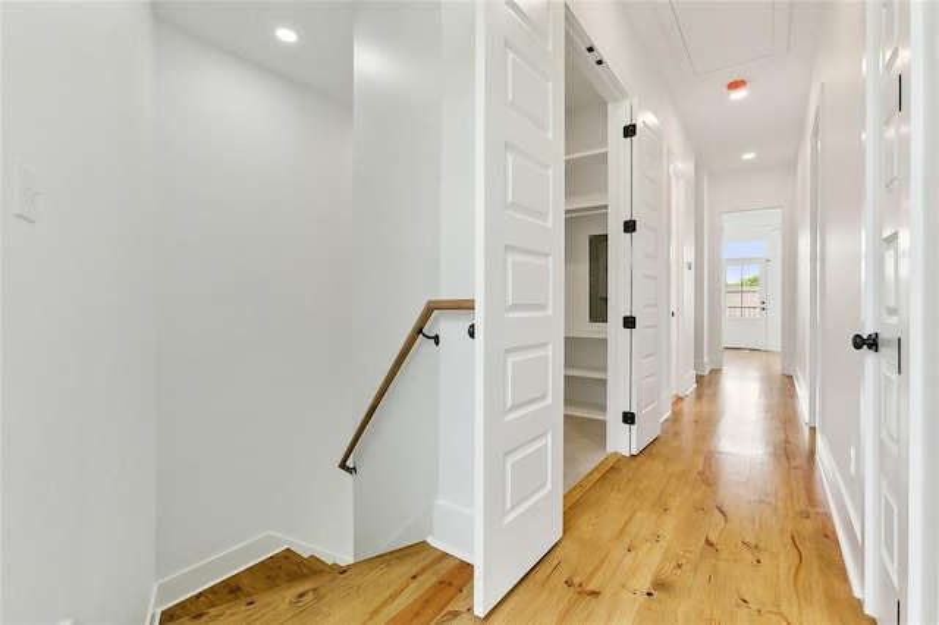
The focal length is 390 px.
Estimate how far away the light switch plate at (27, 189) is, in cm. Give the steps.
Opposite edges: (27, 166), (26, 221)
Actual size ≈ 13.7 cm
Size in pixels = √((27 - 26)² + (221 - 166)²) = 55 px
Depth = focal length · actual size / size in pixels = 390 · 13.7 / 55 = 97.1 cm
